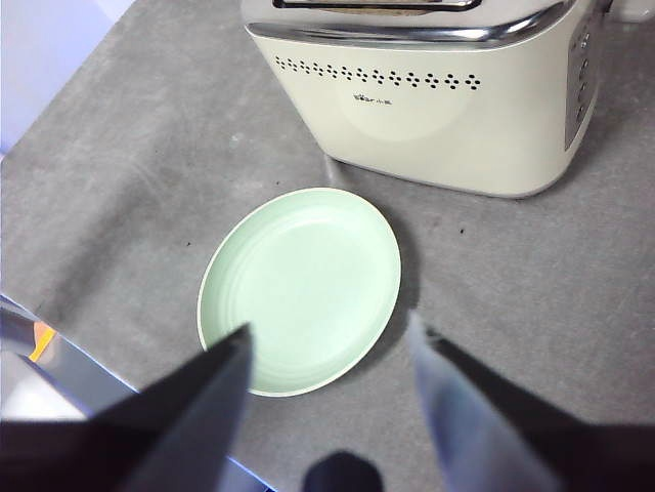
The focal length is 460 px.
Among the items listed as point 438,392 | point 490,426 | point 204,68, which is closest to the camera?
point 490,426

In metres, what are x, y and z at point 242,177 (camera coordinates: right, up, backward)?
(-0.109, 0.078, -0.538)

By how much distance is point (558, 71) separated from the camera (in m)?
0.280

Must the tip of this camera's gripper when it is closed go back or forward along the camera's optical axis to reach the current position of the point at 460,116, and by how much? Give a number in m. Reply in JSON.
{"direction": "forward", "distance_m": 0.182}

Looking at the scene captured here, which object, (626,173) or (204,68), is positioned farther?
(204,68)

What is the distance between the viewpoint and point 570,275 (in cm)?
35.2

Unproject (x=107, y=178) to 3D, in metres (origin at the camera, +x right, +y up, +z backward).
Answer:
(-0.311, 0.090, -0.634)

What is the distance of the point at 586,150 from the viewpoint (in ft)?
1.297

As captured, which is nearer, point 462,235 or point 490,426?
point 490,426

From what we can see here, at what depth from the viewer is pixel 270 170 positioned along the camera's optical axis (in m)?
0.526

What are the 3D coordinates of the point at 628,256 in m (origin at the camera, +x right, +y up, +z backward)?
(0.216, -0.009, -0.343)

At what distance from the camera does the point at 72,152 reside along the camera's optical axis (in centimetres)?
70.0

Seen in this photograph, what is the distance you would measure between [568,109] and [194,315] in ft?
1.225

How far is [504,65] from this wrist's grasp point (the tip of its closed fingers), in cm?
20.9

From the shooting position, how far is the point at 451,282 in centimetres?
38.5

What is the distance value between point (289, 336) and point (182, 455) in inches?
12.91

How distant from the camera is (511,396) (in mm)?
90

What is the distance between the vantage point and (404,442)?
1.119ft

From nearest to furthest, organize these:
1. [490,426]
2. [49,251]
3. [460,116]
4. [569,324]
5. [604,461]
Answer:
[604,461] < [490,426] < [460,116] < [569,324] < [49,251]

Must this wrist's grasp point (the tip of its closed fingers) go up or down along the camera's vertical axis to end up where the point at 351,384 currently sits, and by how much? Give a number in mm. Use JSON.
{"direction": "down", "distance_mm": 88}

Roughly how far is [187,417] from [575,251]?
34.8 cm

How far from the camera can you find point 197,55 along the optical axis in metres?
0.701

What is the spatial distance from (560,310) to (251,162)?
364mm

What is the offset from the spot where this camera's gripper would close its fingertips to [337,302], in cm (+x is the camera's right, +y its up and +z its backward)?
(0.1, -2.6, -27.5)

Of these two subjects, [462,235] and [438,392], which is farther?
[462,235]

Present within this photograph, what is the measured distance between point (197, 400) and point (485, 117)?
277 mm

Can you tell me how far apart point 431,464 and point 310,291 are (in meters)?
0.173
